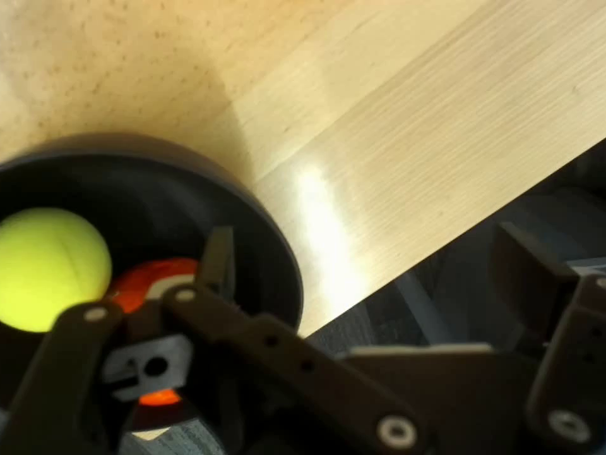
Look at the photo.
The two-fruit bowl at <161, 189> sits 10 in from the camera.
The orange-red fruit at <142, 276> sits 10 in from the camera.
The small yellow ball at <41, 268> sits 8 in from the camera.
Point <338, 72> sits 9 in from the camera.
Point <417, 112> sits 10 in from the camera.
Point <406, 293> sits 51 in from the camera.
